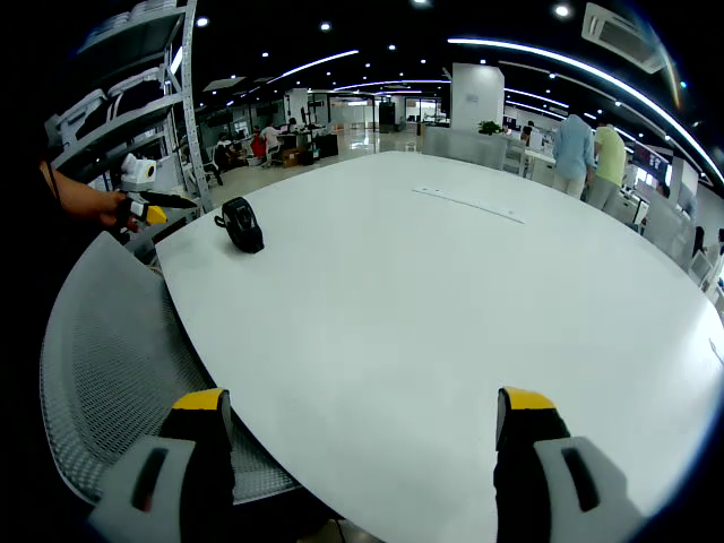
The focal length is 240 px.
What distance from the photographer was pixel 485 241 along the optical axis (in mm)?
387

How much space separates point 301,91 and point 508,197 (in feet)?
21.188

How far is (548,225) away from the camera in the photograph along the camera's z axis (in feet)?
1.492

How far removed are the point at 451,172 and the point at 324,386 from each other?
84.5 centimetres

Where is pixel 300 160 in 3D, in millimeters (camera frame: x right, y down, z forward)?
(-1244, -2298, 4050)

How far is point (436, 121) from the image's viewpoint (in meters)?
4.679

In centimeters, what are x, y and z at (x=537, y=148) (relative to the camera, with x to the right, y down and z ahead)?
(348.8, -266.1, 334.8)

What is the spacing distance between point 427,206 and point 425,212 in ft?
0.110

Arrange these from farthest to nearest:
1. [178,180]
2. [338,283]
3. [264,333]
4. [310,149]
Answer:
[310,149] → [178,180] → [338,283] → [264,333]

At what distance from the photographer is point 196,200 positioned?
0.886 m

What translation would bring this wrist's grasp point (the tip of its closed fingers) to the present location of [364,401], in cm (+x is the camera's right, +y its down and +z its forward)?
(-0.5, 4.2, 6.1)

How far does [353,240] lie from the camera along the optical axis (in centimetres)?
39.6

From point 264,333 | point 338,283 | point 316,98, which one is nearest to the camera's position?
point 264,333

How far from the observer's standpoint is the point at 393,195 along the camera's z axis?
0.569 m

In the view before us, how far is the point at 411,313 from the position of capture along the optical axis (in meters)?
0.264

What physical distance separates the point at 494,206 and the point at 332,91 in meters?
6.642

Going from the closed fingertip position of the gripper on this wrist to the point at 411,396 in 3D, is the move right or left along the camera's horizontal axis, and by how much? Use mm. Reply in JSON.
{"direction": "right", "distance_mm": 36}

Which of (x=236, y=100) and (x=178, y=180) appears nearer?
(x=178, y=180)

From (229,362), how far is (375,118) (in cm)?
637.5

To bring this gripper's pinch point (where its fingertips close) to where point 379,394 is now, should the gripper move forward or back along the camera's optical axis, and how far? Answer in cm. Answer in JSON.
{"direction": "forward", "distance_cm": 6.6}

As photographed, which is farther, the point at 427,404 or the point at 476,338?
the point at 476,338

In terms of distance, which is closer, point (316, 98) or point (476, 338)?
point (476, 338)

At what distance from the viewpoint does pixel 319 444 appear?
15.6 centimetres

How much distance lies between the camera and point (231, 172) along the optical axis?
4429 mm

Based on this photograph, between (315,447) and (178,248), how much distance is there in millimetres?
526

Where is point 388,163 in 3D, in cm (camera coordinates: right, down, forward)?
(9.4, -47.5, 89.0)

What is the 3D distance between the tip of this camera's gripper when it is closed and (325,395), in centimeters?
8.6
